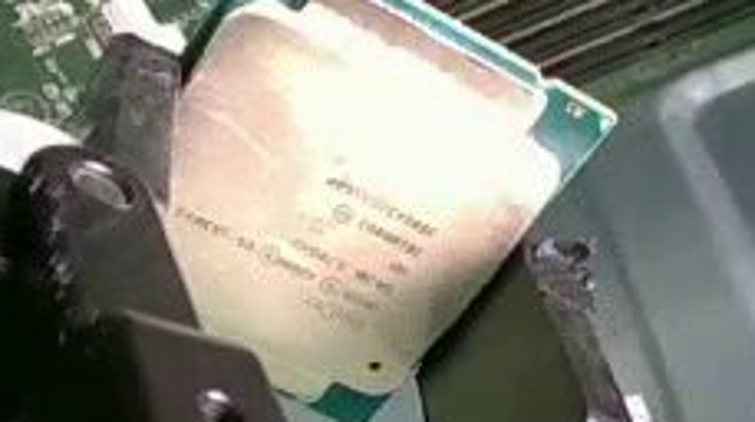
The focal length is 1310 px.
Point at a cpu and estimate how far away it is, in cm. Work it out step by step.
Pixel: (357, 222)
Edge pixels: (178, 93), (494, 279)
Span in the image = √((494 − 178)² + (279 − 93)²) = 367 px
True span ≈ 4.3 cm
Distance = focal length × true span ÷ span in the image = 1310 × 4.3 ÷ 367 = 15.3 cm
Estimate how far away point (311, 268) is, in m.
0.151
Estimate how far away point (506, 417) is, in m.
0.140
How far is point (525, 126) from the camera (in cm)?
14.2
